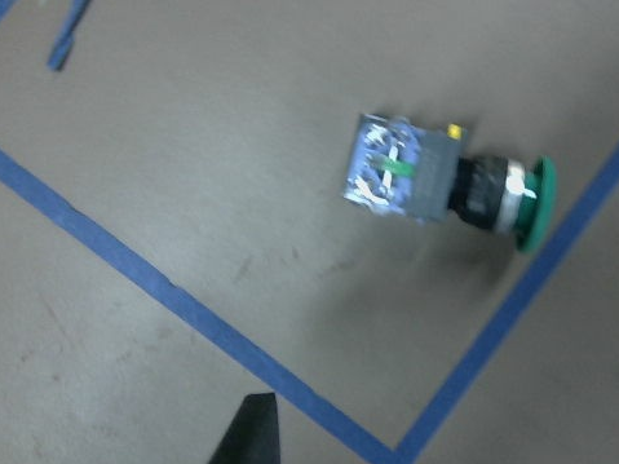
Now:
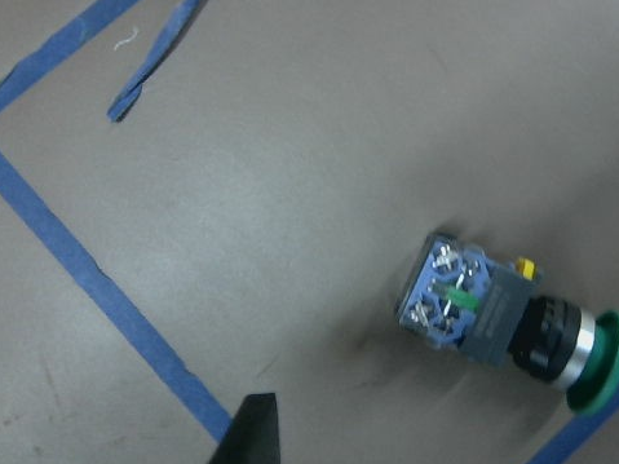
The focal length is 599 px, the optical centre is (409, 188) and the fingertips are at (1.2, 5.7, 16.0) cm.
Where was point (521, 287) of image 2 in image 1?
[447, 146]
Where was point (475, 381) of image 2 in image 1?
[435, 247]
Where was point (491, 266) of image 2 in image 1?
[419, 134]
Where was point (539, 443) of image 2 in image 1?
[503, 293]
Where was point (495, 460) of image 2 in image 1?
[465, 315]
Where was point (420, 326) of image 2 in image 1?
[364, 198]
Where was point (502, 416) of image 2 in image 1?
[465, 273]
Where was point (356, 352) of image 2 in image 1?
[321, 239]
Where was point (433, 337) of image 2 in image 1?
[378, 207]
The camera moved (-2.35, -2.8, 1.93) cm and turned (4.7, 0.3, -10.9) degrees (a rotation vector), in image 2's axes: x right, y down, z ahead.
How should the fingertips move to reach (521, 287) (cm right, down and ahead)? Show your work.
Match in image 1: (447, 146)
Lens distortion: small
Without the rotation = (447, 146) rotated by (-4.7, -0.3, 10.9) degrees = (446, 203)
Parallax in y = 203 - 287 = -84 px
Pixels from centre = 203 - 188 = 15 px
Depth = (focal length * move down - pixels from centre * move ahead) / parallax = (599 * (-2.8) - 15 * 1.93) / (-84) = (-1677.2 - 28.95) / (-84) = -1706.15 / (-84) = 20.3 cm
Right of the camera = (x - centre x) * depth / focal length = (521 - 409) * 20.3 / 599 = 3.8 cm
Down from the camera = (y - centre y) * depth / focal length = (287 - 188) * 20.3 / 599 = 3.4 cm
Offset = (right, down, depth) - fingertips = (3.8, 3.4, 20.3) - (1.2, 5.7, 16.0) = (2.6, -2.3, 4.3) cm
If I closed now, would that point be between the fingertips? no
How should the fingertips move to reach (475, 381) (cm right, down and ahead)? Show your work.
Match in image 1: (435, 247)
Lens distortion: small
Without the rotation = (435, 247) rotated by (-4.7, -0.3, 10.9) degrees = (416, 300)
Parallax in y = 300 - 381 = -81 px
Pixels from centre = 300 - 188 = 112 px
Depth = (focal length * move down - pixels from centre * move ahead) / parallax = (599 * (-2.8) - 112 * 1.93) / (-81) = (-1677.2 - 216.16) / (-81) = -1893.36 / (-81) = 23.4 cm
Right of the camera = (x - centre x) * depth / focal length = (475 - 409) * 23.4 / 599 = 2.6 cm
Down from the camera = (y - centre y) * depth / focal length = (381 - 188) * 23.4 / 599 = 7.5 cm
Offset = (right, down, depth) - fingertips = (2.6, 7.5, 23.4) - (1.2, 5.7, 16.0) = (1.4, 1.8, 7.4) cm
If I closed now, would that point be between the fingertips? no
